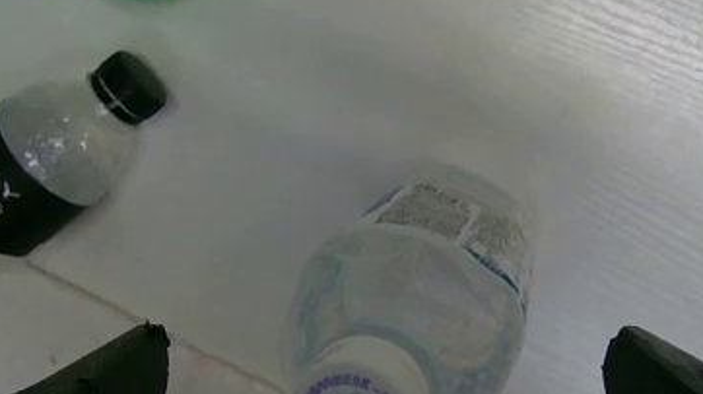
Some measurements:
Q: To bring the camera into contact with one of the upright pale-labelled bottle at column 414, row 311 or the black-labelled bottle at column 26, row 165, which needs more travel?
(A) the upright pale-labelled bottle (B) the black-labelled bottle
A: B
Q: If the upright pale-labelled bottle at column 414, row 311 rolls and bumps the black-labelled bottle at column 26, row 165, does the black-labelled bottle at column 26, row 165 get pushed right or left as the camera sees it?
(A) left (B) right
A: A
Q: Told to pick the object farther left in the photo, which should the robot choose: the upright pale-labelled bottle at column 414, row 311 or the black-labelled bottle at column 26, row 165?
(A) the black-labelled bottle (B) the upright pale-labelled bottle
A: A
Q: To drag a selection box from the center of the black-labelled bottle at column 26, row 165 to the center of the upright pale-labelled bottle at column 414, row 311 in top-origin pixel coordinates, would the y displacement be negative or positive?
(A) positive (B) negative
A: A
